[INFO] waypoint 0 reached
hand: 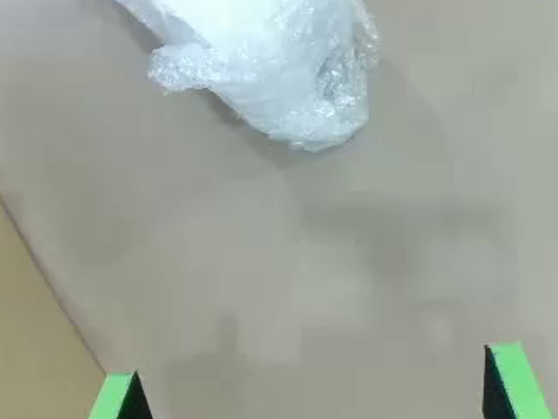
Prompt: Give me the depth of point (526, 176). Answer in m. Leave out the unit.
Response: 0.236

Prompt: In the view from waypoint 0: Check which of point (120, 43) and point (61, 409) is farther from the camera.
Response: point (120, 43)

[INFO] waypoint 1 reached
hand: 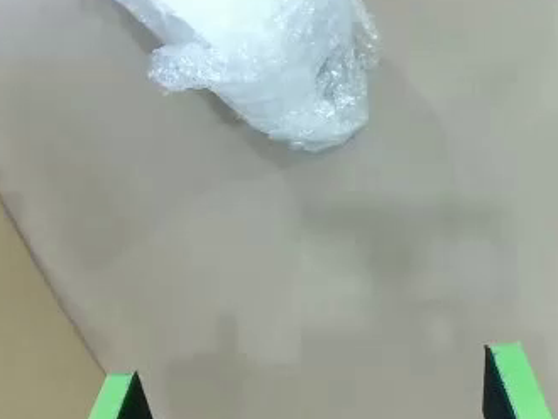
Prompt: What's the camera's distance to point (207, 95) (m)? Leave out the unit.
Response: 0.266

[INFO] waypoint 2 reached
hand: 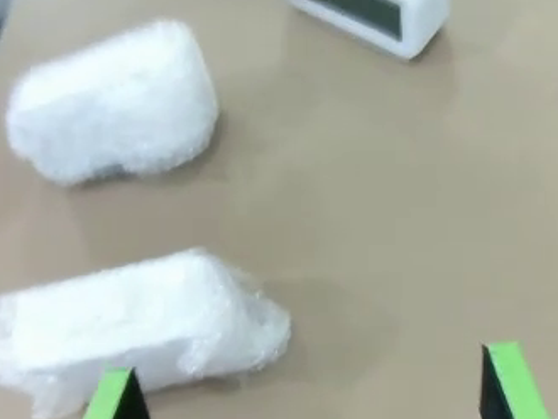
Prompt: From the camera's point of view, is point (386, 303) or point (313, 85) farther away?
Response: point (313, 85)

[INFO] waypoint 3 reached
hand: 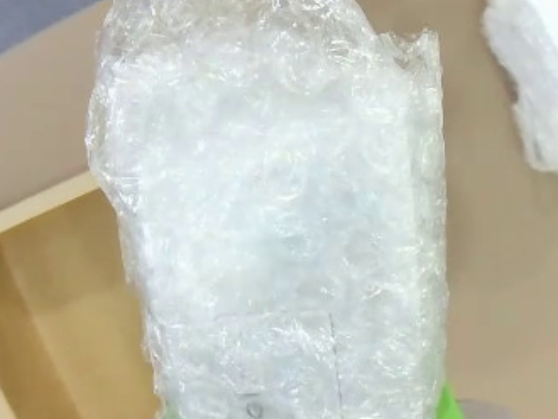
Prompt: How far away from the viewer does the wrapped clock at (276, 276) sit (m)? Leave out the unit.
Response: 0.095

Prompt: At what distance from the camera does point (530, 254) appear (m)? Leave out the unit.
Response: 0.466

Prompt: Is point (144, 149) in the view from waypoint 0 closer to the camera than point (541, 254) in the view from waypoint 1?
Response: no

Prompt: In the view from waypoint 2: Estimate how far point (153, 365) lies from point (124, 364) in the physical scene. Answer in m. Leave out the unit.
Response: 0.016

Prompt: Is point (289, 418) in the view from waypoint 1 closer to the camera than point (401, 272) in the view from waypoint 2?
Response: yes

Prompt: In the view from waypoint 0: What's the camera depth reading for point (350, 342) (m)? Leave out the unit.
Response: 0.244

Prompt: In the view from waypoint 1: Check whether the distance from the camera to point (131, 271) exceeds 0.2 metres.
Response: yes

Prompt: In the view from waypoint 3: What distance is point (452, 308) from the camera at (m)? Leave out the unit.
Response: 0.481

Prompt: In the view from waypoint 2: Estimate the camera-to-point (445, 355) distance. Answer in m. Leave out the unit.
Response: 0.357

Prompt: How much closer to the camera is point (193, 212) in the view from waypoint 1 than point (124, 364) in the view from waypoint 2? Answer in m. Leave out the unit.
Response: 0.064

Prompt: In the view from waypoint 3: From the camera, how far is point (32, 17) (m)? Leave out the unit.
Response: 1.415

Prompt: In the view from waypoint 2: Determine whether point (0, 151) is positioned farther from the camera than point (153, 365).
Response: yes

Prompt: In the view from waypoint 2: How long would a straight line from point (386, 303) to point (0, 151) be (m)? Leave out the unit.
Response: 0.364

